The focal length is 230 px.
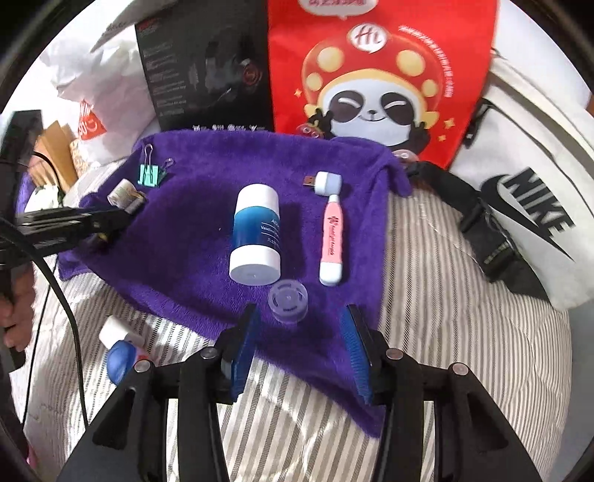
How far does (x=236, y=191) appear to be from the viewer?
22.3 cm

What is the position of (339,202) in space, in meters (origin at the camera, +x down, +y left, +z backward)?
(-0.045, -0.034, -0.203)

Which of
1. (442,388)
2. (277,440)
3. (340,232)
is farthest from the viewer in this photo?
(340,232)

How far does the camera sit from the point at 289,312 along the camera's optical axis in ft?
0.47

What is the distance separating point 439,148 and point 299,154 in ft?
0.54

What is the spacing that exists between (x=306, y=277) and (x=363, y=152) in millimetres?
137

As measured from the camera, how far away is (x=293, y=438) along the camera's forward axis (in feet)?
0.37

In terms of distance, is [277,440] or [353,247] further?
[353,247]

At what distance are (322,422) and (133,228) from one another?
25.7 centimetres

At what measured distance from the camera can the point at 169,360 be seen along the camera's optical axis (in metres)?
0.14

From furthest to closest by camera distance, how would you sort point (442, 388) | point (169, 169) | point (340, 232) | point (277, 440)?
point (169, 169) > point (340, 232) > point (277, 440) > point (442, 388)

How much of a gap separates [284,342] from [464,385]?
0.11 meters

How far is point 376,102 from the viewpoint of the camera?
19.1 centimetres

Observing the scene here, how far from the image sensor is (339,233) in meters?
0.18

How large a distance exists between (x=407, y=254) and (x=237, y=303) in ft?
0.49

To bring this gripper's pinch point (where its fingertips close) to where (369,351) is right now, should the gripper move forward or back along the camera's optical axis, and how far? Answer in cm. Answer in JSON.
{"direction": "back", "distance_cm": 5.1}

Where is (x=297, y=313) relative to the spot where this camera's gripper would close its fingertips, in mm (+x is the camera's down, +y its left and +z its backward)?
(3, 4, -13)

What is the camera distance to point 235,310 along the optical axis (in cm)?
15.8

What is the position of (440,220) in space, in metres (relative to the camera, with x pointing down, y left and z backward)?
(-0.035, -0.151, -0.214)

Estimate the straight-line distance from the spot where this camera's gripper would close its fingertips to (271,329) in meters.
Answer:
0.03

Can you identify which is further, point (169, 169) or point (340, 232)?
point (169, 169)

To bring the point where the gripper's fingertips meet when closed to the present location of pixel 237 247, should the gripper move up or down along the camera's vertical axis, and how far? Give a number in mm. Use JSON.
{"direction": "up", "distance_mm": 40}

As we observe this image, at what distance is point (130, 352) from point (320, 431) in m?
0.14

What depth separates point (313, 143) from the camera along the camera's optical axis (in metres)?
0.22

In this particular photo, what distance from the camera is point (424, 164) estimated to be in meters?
0.22

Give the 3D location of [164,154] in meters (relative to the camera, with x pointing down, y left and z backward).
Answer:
(-0.139, 0.195, -0.260)

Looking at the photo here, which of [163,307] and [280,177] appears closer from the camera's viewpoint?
[163,307]
